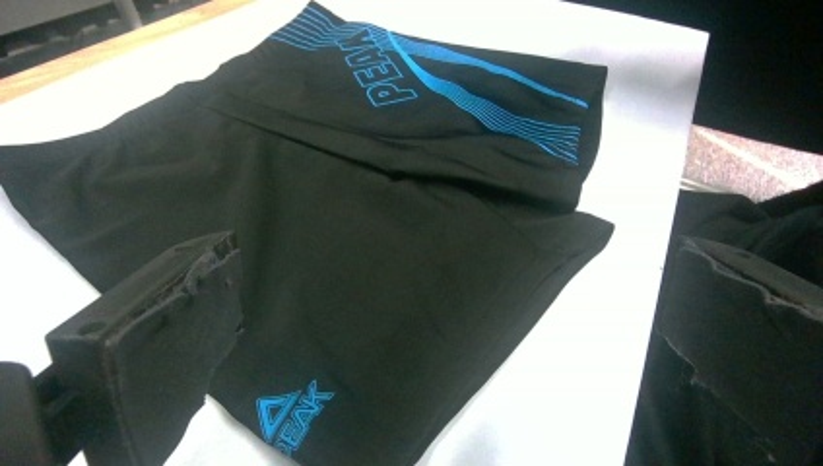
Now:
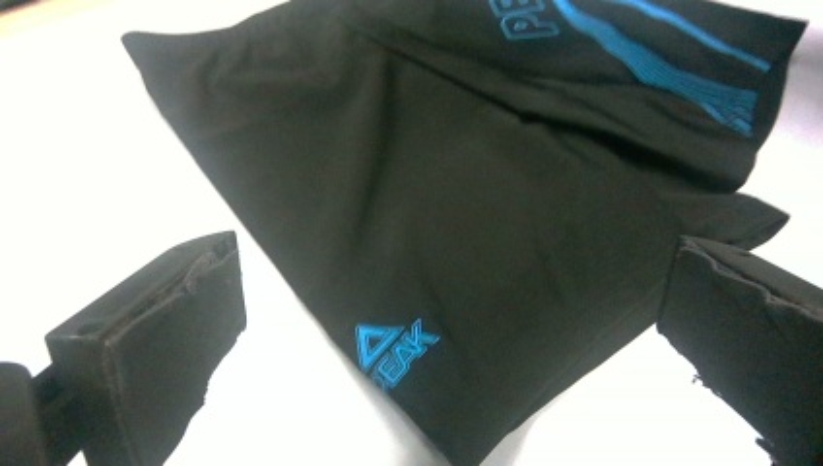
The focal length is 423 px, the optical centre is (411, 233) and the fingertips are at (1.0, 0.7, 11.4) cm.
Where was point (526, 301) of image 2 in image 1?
[412, 341]
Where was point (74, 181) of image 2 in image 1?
out of view
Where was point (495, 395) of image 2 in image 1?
[391, 434]
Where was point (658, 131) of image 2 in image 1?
[506, 171]
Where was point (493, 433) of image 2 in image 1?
out of view
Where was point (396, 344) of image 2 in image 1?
[295, 408]
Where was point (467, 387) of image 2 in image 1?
[363, 433]
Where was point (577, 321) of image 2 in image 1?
[459, 349]
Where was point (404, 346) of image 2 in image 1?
[303, 408]
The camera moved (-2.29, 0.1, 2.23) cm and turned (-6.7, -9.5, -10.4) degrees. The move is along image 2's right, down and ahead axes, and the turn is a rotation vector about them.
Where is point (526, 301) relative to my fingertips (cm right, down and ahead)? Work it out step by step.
In image 1: (412, 341)
Lens distortion: small
Corrected for the turn = (412, 341) rotated by (6.7, 9.5, 10.4) degrees = (467, 295)
Parallax in x = 467 - 526 = -59 px
Pixels from centre = 467 - 411 = 56 px
Depth = (focal length * move right - pixels from centre * move ahead) / parallax = (423 * (-2.29) - 56 * 2.23) / (-59) = (-968.67 - 124.88) / (-59) = -1093.55 / (-59) = 18.5 cm
Right of the camera = (x - centre x) * depth / focal length = (526 - 411) * 18.5 / 423 = 5.0 cm
Down from the camera = (y - centre y) * depth / focal length = (301 - 233) * 18.5 / 423 = 3.0 cm
Offset = (right, down, depth) - fingertips = (5.0, 3.0, 18.5) - (1.0, 0.7, 11.4) = (4.0, 2.3, 7.1) cm
Between the fingers? no
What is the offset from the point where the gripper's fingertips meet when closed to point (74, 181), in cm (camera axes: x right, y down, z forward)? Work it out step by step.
In image 1: out of view, so can't triangulate
Depth by eye ≈ 22.4 cm
Right of the camera ≈ -18.1 cm
Down from the camera ≈ -2.8 cm
Offset = (right, down, depth) - fingertips = (-18.1, -2.8, 22.4) - (1.0, 0.7, 11.4) = (-19.1, -3.5, 11.0) cm
Between the fingers? no
